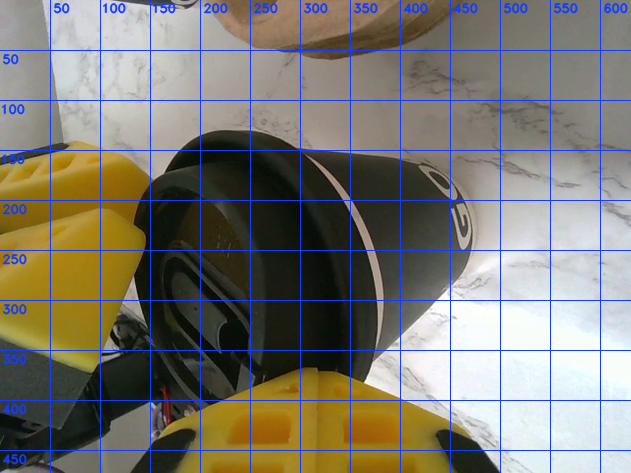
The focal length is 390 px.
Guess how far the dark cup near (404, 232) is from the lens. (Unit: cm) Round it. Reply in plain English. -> Estimated at 12 cm.
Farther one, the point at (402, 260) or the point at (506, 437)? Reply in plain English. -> The point at (506, 437) is more distant.
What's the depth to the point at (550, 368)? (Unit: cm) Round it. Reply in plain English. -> About 16 cm.
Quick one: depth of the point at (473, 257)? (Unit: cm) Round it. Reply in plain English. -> The point at (473, 257) sits about 17 cm away.
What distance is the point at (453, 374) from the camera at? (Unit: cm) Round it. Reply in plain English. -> Approximately 19 cm.
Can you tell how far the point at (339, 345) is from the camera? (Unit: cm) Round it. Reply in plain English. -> That's 10 cm.
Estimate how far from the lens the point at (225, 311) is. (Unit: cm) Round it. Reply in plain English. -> Around 11 cm.
